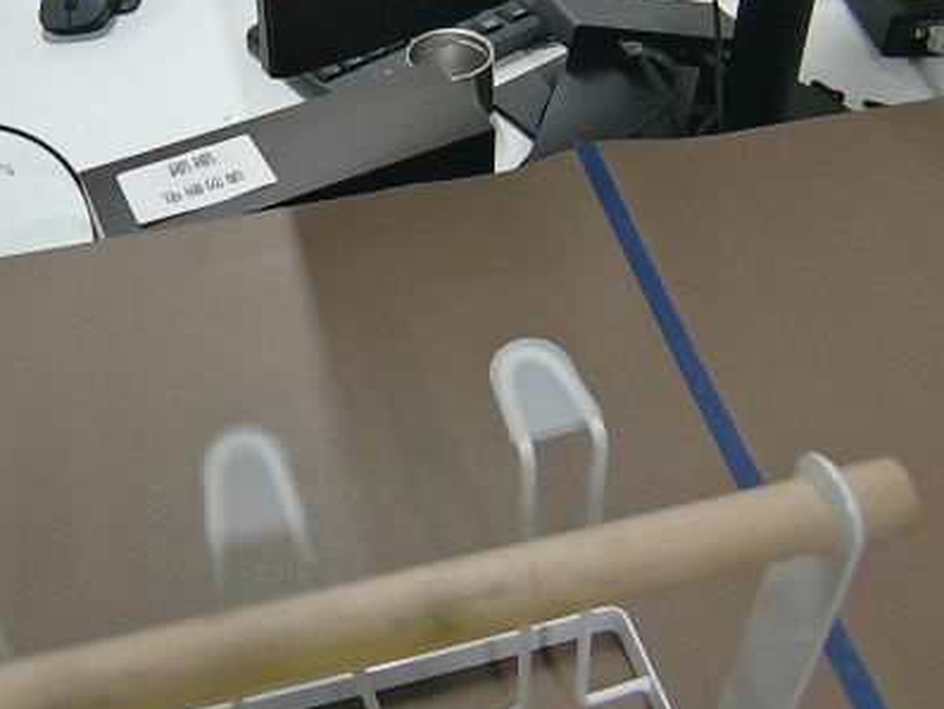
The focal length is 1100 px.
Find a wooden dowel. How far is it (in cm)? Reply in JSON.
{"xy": [124, 679], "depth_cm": 18.9}
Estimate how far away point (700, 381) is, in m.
0.44
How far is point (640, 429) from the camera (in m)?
0.42
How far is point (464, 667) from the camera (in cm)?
36.1
